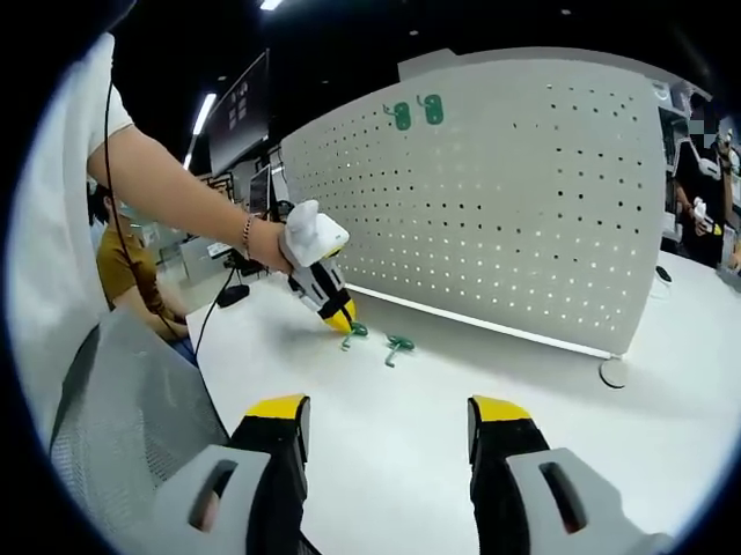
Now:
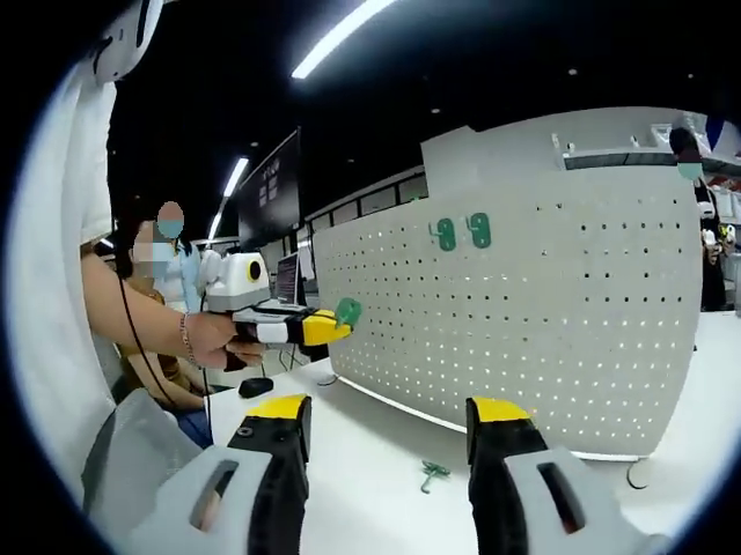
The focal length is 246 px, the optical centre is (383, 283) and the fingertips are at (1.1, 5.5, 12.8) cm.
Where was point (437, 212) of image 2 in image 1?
[394, 98]
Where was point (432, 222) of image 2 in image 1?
[389, 107]
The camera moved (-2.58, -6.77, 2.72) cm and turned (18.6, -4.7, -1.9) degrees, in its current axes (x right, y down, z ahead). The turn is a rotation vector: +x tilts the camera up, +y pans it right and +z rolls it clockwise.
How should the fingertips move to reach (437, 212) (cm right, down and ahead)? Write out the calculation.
In image 1: (394, 98)
Lens distortion: large, but it has little effect on this depth
Corrected for the turn = (394, 98) rotated by (-18.6, 4.7, 1.9) degrees = (415, 201)
Shift in x = 415 - 437 = -22 px
Pixels from centre = 415 - 383 = 32 px
Depth = (focal length * move right - pixels from centre * move ahead) / shift = (246 * (-2.58) - 32 * 2.72) / (-22) = (-634.68 - 87.04) / (-22) = -721.72 / (-22) = 32.8 cm
Right of the camera ≈ 7.4 cm
Down from the camera ≈ -10.1 cm
Offset = (right, down, depth) - fingertips = (7.4, -10.1, 32.8) - (1.1, 5.5, 12.8) = (6.3, -15.6, 20.0) cm
Between the fingers? no
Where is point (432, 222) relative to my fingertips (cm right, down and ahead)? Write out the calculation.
In image 1: (389, 107)
Lens distortion: large, but it has little effect on this depth
Corrected for the turn = (389, 107) rotated by (-18.6, 4.7, 1.9) degrees = (411, 208)
Shift in x = 411 - 432 = -21 px
Pixels from centre = 411 - 383 = 28 px
Depth = (focal length * move right - pixels from centre * move ahead) / shift = (246 * (-2.58) - 28 * 2.72) / (-21) = (-634.68 - 76.16) / (-21) = -710.84 / (-21) = 33.8 cm
Right of the camera ≈ 6.9 cm
Down from the camera ≈ -8.8 cm
Offset = (right, down, depth) - fingertips = (6.9, -8.8, 33.8) - (1.1, 5.5, 12.8) = (5.8, -14.3, 21.0) cm
Between the fingers? no
